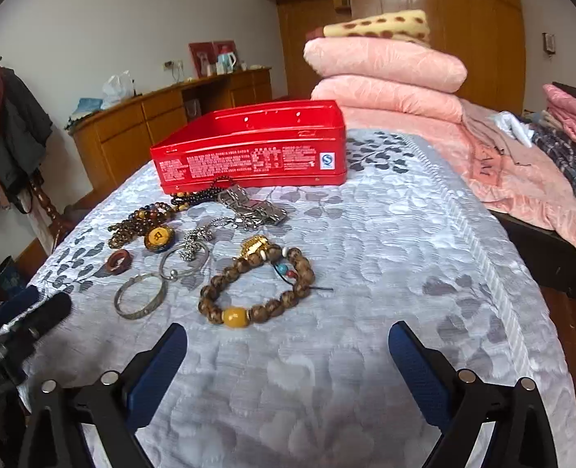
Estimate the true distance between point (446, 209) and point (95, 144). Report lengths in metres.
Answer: roughly 1.771 m
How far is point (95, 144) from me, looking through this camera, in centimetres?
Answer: roughly 118.0 cm
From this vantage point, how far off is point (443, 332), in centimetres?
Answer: roughly 12.4 cm
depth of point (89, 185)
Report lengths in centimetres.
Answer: roughly 151.2 cm
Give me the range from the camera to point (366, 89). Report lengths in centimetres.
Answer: roughly 84.0 cm
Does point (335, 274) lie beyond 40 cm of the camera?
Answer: no
